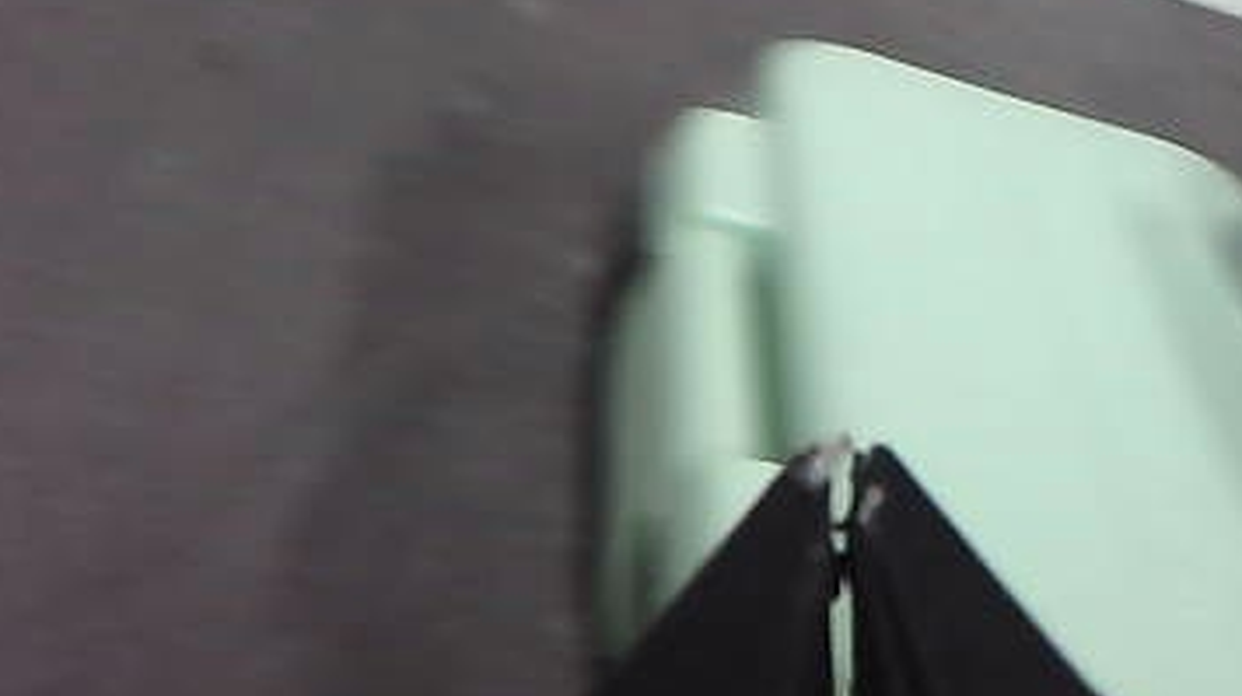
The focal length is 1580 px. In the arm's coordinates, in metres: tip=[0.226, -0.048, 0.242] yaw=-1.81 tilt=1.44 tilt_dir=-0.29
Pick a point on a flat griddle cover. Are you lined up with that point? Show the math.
Flat griddle cover: pixel (991, 330)
Where the gripper would land if lowered vertically: below the picture
Error right in the picture ≈ 0.084 m
Error up in the picture ≈ 0.214 m
Picture right, in the arm's axes = (cos(yaw), sin(yaw)) = (cos(-1.81), sin(-1.81)) = (-0.237, -0.972)
Picture up, in the arm's axes = (-sin(yaw), cos(yaw)) = (0.972, -0.237)
Move = error right · picture right + error up · picture up = 0.084 · (-0.237, -0.972) + 0.214 · (0.972, -0.237) = (0.188, -0.132) m
New position = tip + move = (0.226, -0.048) + (0.188, -0.132) = (0.414, -0.180) m
Distance to move = √(0.188² + (-0.132)²) = 0.230 m
Lined up (within 0.02 m)? 0.230 ≥ 0.02, so no
